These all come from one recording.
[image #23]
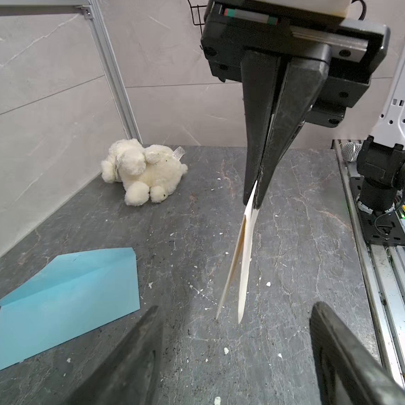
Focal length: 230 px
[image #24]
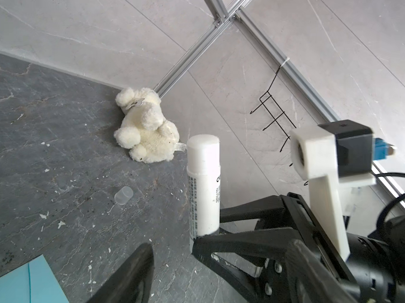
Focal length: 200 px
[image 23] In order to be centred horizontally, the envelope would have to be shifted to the right.
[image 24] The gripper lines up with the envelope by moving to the left.
